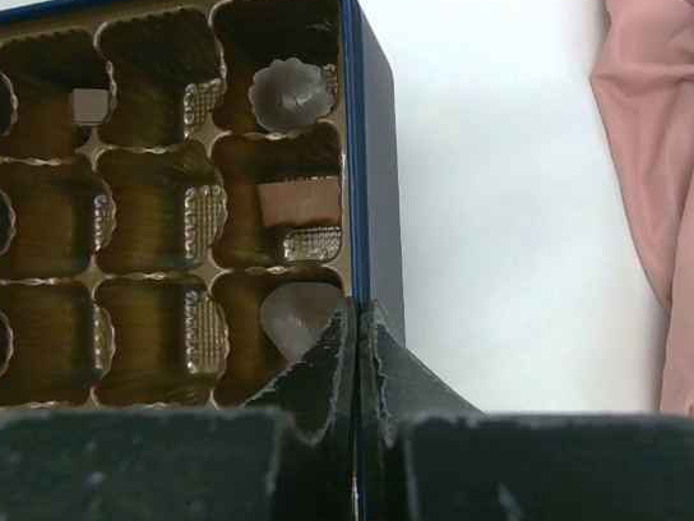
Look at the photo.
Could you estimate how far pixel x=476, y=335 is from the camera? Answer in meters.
0.317 meters.
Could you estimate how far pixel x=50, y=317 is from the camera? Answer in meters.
0.208 meters.
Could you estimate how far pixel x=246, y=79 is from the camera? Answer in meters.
0.189 meters.
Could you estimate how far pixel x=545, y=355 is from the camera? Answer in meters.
0.329 meters.
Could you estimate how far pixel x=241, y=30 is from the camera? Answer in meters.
0.178 meters.
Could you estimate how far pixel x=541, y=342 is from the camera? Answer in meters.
0.328 meters.
